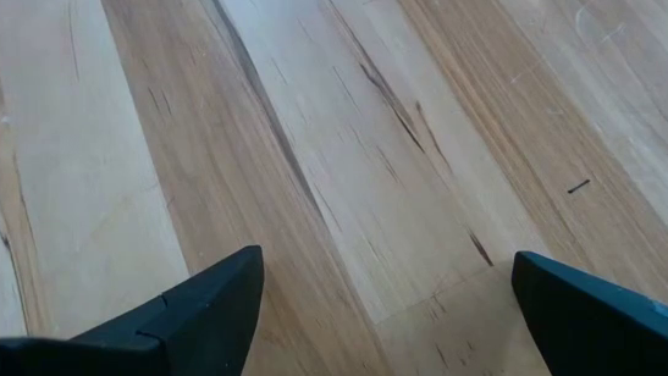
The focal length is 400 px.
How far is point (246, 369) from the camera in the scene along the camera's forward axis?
0.375 ft

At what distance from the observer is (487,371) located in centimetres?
10.4

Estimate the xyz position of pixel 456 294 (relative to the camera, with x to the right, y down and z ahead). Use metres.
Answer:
(0.035, 0.031, 0.112)

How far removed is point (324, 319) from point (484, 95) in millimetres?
88

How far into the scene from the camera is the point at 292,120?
137 mm

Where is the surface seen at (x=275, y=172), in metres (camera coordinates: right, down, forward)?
(-0.019, -0.005, 0.132)

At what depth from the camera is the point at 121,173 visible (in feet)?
0.462

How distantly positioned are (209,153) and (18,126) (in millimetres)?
76

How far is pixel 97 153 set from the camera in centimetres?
14.5

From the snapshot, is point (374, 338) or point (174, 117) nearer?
point (374, 338)

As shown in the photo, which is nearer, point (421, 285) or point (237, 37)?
point (421, 285)

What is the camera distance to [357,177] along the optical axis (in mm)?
127

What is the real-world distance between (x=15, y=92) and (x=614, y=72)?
0.216m

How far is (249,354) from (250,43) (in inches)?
4.25

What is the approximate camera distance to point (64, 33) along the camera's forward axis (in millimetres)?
164

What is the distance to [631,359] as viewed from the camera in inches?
2.59

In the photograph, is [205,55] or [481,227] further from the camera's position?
[205,55]

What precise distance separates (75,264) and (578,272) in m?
0.148

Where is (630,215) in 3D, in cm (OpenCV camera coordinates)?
(8.8, 0.8, 11.0)

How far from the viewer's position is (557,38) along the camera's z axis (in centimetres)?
13.2

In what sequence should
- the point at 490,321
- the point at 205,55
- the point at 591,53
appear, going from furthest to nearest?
the point at 205,55, the point at 591,53, the point at 490,321

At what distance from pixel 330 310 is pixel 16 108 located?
0.141 m

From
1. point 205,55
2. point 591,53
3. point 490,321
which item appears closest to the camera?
point 490,321
